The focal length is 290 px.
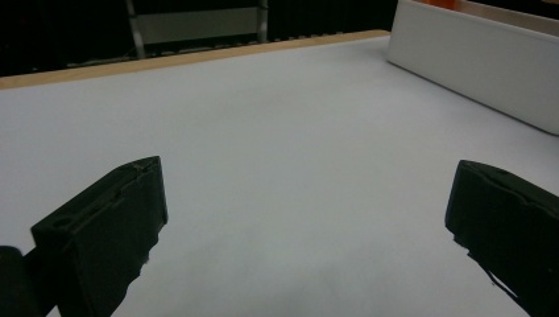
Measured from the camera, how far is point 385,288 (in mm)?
171

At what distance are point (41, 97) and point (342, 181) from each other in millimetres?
337

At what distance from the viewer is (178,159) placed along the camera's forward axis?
0.249 meters

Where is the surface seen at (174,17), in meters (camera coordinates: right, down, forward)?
(-0.578, -0.776, 1.567)

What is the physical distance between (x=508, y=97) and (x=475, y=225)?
355 mm

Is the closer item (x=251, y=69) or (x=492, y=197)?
(x=492, y=197)

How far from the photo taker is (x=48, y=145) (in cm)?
25.1

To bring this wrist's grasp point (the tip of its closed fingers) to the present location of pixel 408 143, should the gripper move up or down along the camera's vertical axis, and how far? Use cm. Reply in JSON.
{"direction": "up", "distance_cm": 2.3}

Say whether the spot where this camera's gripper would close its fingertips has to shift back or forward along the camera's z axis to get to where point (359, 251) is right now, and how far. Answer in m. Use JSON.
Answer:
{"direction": "forward", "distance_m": 0.076}

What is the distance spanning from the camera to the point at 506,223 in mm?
70

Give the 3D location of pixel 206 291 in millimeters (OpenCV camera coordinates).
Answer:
(-42, 75, 163)

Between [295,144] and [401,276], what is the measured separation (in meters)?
0.145

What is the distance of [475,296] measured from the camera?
0.560ft

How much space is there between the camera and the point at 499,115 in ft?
1.152

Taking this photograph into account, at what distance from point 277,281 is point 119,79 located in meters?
0.328

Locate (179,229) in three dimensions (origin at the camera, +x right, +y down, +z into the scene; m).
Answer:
(-0.068, 0.048, 0.194)

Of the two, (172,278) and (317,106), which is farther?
(317,106)

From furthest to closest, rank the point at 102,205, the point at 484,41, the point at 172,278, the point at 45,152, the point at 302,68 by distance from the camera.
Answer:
the point at 302,68
the point at 484,41
the point at 45,152
the point at 172,278
the point at 102,205

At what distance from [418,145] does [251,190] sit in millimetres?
180

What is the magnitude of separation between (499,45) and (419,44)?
10.1cm

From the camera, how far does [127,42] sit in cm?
169.7

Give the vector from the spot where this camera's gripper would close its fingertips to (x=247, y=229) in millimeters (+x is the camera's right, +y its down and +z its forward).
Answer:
(-32, 41, 84)

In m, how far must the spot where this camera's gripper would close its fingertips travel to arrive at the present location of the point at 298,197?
0.112

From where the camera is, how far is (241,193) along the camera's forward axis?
0.223m

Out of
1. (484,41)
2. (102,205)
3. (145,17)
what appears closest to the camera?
(102,205)

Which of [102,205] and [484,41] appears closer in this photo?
[102,205]

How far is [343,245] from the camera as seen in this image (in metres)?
0.193
